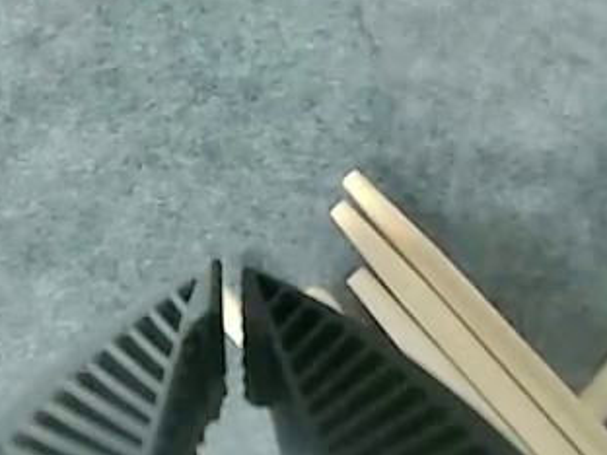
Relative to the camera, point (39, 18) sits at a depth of 0.170 meters.
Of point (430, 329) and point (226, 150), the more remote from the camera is point (226, 150).
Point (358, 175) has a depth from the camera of 0.153 meters.
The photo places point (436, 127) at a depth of 0.154 meters.
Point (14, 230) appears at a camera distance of 0.167 meters.
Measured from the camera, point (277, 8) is 0.160 meters away.
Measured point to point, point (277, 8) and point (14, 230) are 0.065 meters apart.
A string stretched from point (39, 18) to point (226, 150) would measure 0.047 meters.
